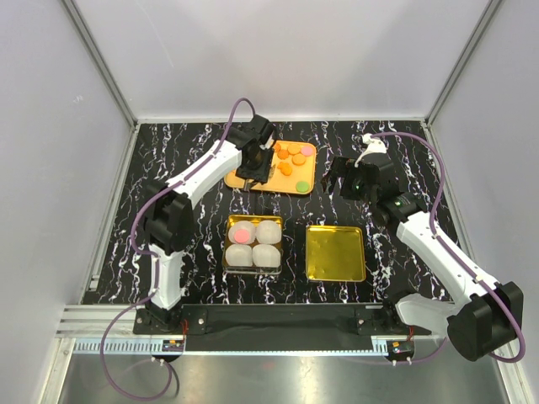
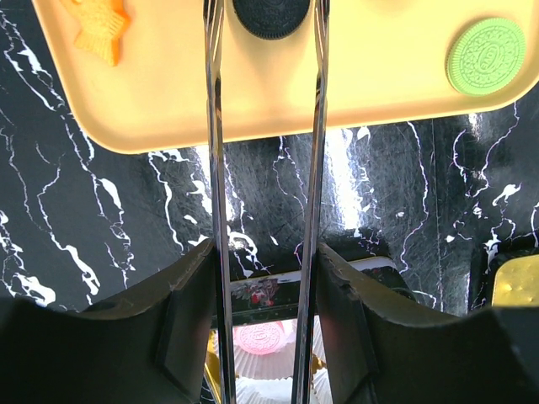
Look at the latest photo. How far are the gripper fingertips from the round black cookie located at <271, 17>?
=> 5.5 in
